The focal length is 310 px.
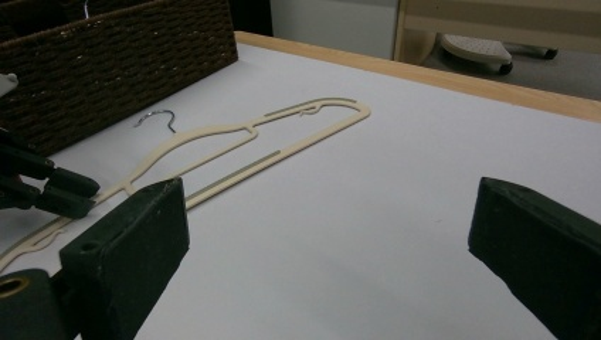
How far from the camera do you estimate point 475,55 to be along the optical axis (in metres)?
1.626

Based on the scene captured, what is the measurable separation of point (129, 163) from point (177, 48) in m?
0.192

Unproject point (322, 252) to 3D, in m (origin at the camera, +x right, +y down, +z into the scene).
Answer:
(0.018, 0.065, 0.241)

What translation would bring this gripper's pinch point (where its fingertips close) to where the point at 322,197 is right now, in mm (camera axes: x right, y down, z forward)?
(12, 19, 172)

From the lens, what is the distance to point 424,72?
1.576 feet

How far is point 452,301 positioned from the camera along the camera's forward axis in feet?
0.672

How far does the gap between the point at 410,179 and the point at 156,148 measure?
286mm

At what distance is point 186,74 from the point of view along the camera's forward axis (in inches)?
18.29

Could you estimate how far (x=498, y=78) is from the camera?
1595mm

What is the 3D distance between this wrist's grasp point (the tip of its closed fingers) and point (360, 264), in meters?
0.140

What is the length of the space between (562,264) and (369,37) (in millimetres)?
1592

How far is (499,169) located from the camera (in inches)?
11.50

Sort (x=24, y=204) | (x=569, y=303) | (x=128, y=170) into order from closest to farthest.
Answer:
(x=569, y=303), (x=24, y=204), (x=128, y=170)

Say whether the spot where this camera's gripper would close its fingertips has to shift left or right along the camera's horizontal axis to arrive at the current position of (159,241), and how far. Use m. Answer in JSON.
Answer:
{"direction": "left", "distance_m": 0.043}

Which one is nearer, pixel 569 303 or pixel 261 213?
pixel 569 303

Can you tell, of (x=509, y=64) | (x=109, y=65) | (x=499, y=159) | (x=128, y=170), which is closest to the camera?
(x=499, y=159)

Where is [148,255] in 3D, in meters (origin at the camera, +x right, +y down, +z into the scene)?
(-0.035, 0.020, 0.070)

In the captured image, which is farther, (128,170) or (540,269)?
(128,170)

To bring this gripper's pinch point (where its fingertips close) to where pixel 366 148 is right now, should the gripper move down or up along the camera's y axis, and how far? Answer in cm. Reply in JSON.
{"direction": "up", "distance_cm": 3.0}

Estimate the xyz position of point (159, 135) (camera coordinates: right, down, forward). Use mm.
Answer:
(-175, -43, 383)

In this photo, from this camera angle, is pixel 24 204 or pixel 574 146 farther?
pixel 574 146

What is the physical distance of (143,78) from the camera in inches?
16.43

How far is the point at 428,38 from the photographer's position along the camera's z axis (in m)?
1.763

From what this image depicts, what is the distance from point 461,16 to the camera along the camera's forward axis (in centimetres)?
125.5

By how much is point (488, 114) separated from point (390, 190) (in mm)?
178

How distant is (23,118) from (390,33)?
1432 millimetres

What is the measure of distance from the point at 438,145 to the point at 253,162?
0.648ft
